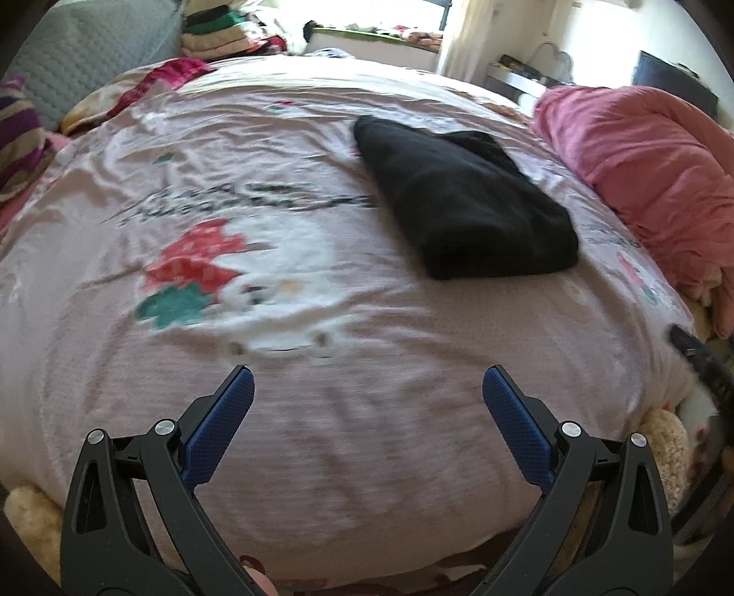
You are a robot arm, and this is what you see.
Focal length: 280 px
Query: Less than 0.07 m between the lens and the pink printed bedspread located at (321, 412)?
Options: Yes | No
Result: No
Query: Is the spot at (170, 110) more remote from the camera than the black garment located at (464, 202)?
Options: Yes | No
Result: Yes
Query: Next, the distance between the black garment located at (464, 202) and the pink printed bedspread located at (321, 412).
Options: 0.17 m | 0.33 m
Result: 0.17 m
